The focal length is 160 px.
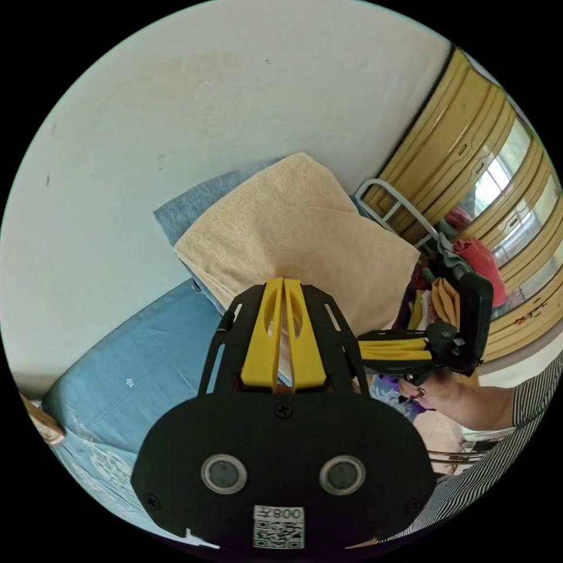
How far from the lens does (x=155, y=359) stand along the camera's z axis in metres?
0.473

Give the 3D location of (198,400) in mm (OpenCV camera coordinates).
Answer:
(-32, 42, 48)

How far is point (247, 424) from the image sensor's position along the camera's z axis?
0.141ft

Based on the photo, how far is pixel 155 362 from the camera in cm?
46.9

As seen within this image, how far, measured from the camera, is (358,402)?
4.8cm

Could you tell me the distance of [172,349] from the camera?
514 mm

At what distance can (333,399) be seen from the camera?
1.96 inches

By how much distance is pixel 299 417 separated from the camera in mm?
45

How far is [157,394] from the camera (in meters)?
0.423

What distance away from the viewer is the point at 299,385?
2.44 inches

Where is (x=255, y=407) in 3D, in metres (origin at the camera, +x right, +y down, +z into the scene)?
(-0.010, 0.041, 0.048)

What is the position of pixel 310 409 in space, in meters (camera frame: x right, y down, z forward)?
(0.009, 0.042, 0.047)
